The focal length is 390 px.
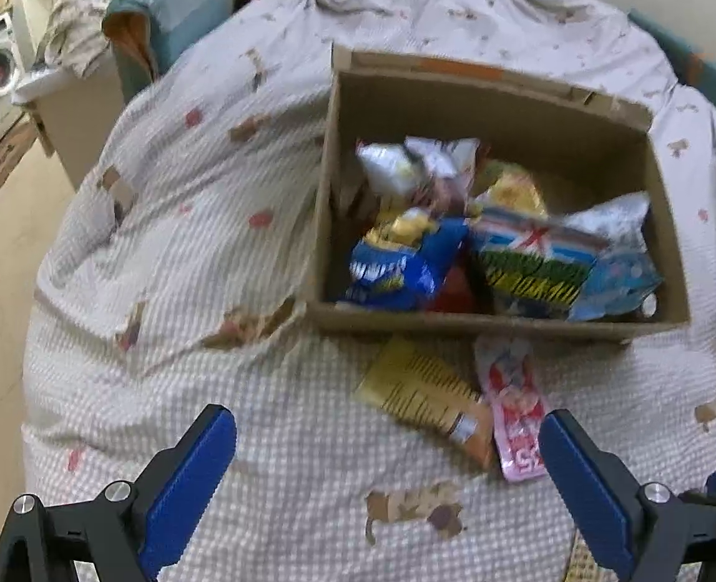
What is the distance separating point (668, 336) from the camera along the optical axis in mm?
292

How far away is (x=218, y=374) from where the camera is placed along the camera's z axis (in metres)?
0.248

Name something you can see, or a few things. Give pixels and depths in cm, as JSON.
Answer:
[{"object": "pink packet", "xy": [515, 409], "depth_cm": 24.6}, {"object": "long yellow bar", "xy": [578, 577], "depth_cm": 17.4}, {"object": "checked bedspread", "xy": [290, 527], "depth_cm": 20.2}, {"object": "open cardboard box", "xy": [665, 228], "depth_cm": 24.0}, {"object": "yellow packet", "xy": [428, 396], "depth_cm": 24.7}]

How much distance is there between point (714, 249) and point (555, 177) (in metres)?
0.281

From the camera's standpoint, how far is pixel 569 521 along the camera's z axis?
0.203 meters

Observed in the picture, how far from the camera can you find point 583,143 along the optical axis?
0.292 m

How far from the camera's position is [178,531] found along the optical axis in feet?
0.215

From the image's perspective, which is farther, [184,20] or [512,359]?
[184,20]

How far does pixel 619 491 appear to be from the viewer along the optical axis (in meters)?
0.058

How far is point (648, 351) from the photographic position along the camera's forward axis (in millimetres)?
282

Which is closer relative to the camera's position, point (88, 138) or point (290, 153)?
point (290, 153)

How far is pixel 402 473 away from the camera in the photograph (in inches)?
8.94

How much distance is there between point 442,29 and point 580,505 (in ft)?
3.179

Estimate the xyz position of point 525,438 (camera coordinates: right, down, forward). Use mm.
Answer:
(114, 102, 233)

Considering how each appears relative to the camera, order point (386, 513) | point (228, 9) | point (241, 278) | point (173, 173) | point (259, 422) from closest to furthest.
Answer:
point (386, 513) → point (259, 422) → point (241, 278) → point (173, 173) → point (228, 9)

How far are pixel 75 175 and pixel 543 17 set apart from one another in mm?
1408

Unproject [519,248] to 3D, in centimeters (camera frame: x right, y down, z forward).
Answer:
(10.1, -2.7, 22.7)

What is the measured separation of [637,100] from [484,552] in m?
0.837
